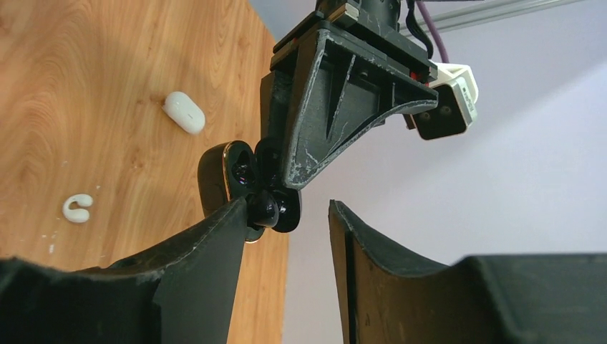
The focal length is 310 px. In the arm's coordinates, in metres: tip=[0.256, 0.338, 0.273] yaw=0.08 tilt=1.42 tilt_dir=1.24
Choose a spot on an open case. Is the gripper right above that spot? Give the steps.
Open case: at (214, 176)
Spot straight below the gripper: (270, 208)
Offset right in the picture ≈ -0.012 m
Offset up in the picture ≈ 0.016 m
Picture right, in the arm's axes = (cos(yaw), sin(yaw)) = (cos(0.08), sin(0.08)) = (0.997, 0.080)
Picture up, in the arm's axes = (-sin(yaw), cos(yaw)) = (-0.080, 0.997)
Move = offset right * picture right + offset up * picture up = -0.012 * (0.997, 0.080) + 0.016 * (-0.080, 0.997) = (-0.013, 0.015) m
New position = tip + move = (0.256, 0.338) + (-0.013, 0.015) = (0.243, 0.353) m
Distance to move = sqrt((-0.013)^2 + 0.015^2) = 0.01985 m
Lined up (within 0.02 m)? 0.01985 < 0.02, so yes
